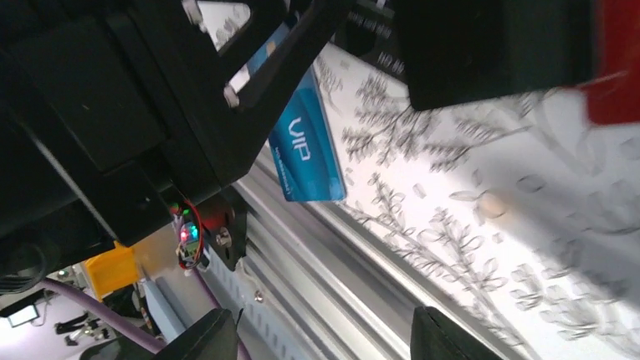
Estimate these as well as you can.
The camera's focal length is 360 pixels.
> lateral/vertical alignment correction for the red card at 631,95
Right 0.068 meters, up 0.058 meters.
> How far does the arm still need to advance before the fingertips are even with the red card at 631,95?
Around 0.013 meters.
